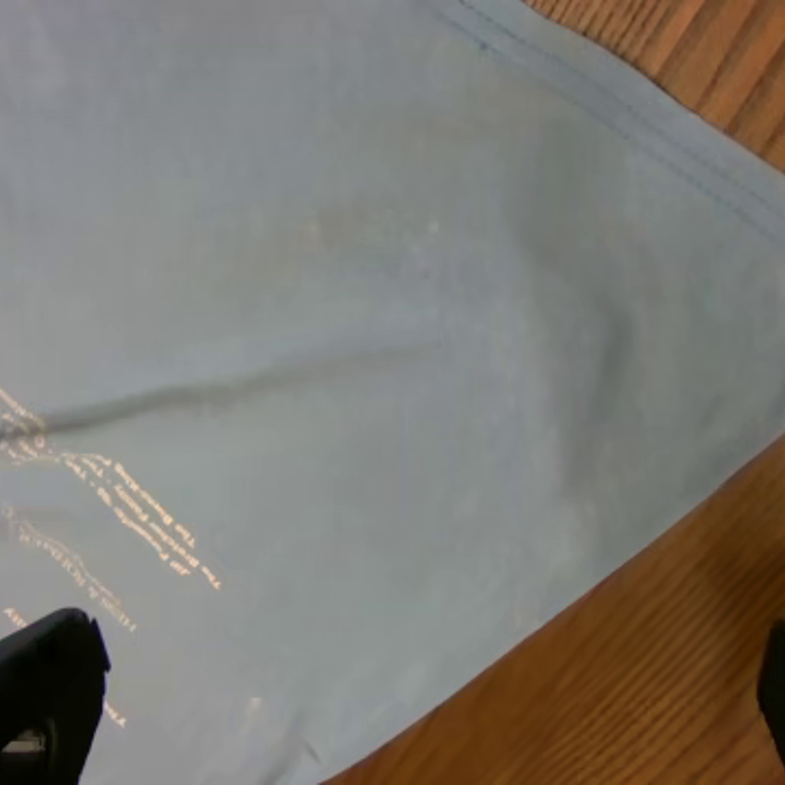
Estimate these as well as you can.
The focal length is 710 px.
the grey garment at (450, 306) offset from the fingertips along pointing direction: 16 centimeters
